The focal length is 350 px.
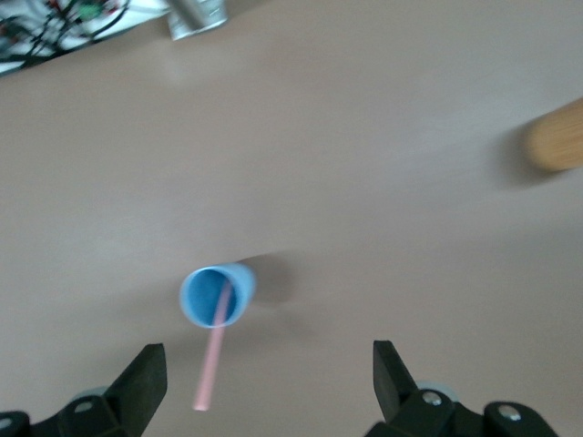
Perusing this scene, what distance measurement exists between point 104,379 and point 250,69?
1.808 feet

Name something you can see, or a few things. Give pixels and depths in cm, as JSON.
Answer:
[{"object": "orange-brown cup", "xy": [557, 143], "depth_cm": 42.2}]

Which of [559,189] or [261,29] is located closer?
[559,189]

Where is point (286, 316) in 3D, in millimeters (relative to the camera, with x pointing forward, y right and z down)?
(531, -11, 145)

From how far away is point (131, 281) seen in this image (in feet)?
1.85

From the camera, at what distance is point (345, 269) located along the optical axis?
1.694 feet

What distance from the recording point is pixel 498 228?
1.588ft

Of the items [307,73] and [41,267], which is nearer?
[307,73]

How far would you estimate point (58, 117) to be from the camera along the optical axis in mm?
572

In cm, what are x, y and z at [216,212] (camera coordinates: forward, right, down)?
(54.0, -11.8, -1.1)

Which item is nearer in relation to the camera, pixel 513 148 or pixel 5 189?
pixel 513 148

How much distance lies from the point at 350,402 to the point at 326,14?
1.878ft

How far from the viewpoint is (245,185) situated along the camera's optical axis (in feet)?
1.75

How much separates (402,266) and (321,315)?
0.455 feet

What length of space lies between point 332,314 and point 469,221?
236 millimetres

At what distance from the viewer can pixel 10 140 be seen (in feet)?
1.92

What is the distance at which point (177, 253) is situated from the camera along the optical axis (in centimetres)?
55.2

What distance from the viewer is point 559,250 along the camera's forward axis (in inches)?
18.65
